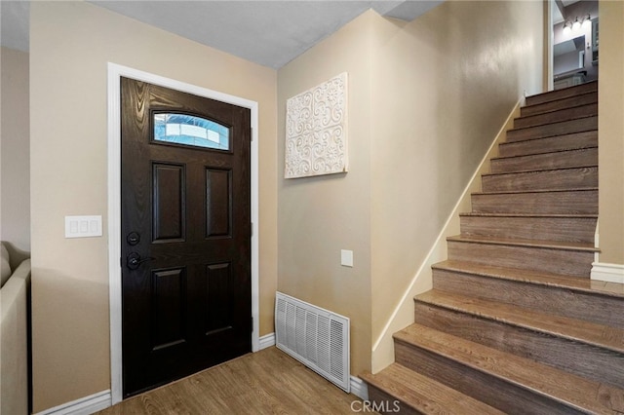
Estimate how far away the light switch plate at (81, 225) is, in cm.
169.7
